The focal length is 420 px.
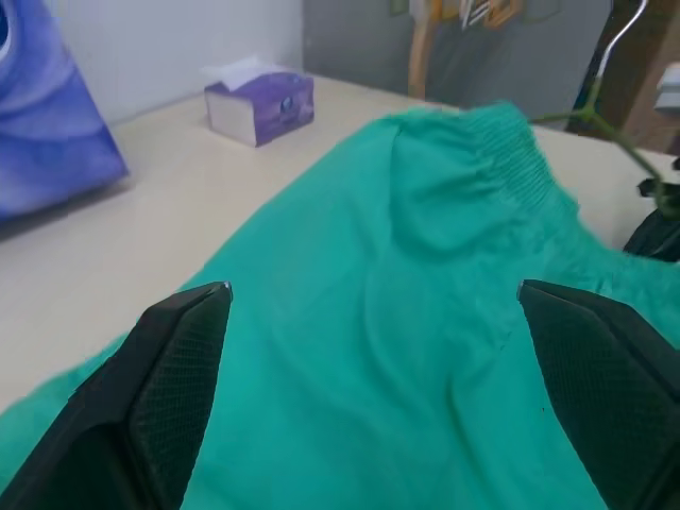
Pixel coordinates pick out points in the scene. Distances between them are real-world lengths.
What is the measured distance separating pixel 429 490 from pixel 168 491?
0.17m

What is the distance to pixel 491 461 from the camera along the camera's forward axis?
0.21m

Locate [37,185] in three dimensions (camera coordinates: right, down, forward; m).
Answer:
(-0.257, -0.061, 0.351)

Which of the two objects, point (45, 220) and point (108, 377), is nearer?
point (108, 377)

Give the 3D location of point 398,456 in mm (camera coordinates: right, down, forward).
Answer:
(29, 99, 209)

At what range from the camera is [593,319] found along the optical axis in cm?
7.5

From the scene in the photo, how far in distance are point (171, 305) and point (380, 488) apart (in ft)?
0.54

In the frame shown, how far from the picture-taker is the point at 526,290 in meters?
0.10

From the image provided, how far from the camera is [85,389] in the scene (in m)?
0.06

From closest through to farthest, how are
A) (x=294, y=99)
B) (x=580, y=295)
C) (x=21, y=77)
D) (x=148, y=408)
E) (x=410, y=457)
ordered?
(x=148, y=408), (x=580, y=295), (x=410, y=457), (x=21, y=77), (x=294, y=99)

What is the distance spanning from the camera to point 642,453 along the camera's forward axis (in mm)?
64

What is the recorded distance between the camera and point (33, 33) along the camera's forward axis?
32.7cm

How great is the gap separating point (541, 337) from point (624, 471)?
3.2 cm

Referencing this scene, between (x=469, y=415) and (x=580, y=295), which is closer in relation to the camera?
(x=580, y=295)

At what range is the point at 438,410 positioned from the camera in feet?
0.75

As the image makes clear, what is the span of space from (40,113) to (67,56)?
0.06 meters

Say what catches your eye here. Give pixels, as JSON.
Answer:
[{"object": "teal fabric", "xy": [404, 319]}]

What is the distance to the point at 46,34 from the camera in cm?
33.5
